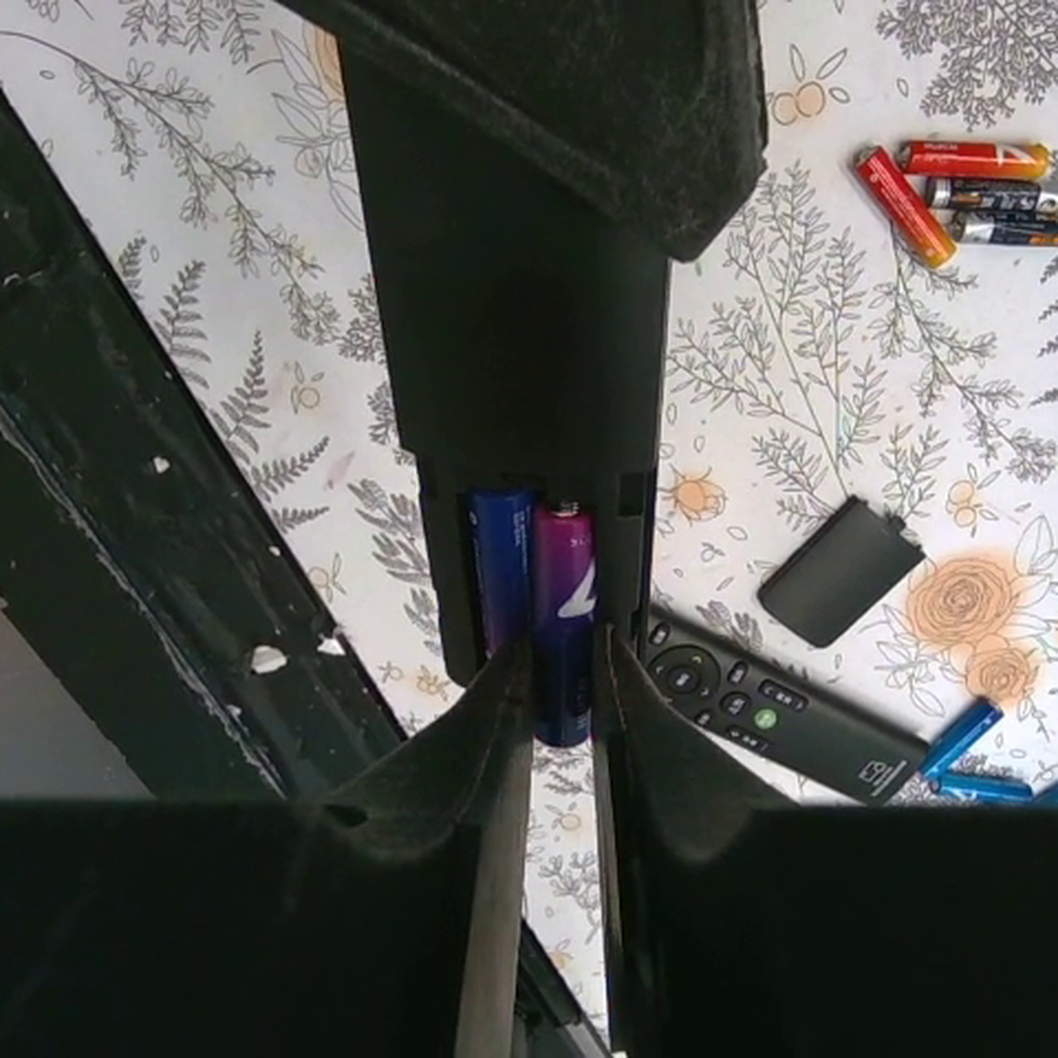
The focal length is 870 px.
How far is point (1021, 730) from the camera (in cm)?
37.0
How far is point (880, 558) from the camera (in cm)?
32.9
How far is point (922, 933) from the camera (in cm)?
3.1
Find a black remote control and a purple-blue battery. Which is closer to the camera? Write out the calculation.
Black remote control: at (794, 721), depth ~ 35.3 cm
Purple-blue battery: at (563, 545), depth ~ 13.3 cm
Compare the depths: 13.3 < 35.3
Closer: purple-blue battery
